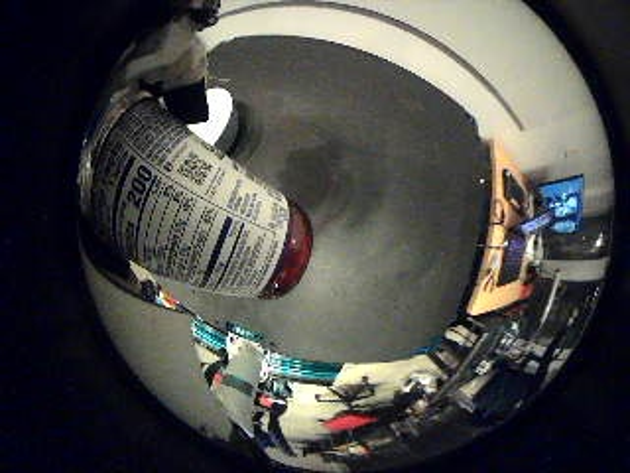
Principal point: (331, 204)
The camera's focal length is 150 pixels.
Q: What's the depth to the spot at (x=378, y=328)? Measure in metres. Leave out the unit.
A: 0.26
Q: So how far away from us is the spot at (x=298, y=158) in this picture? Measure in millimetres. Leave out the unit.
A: 292
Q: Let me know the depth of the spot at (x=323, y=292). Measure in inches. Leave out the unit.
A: 10
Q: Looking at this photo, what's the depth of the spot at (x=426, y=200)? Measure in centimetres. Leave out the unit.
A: 32
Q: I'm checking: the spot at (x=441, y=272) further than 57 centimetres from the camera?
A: No
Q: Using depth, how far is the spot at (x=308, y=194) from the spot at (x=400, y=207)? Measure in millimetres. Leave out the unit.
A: 194
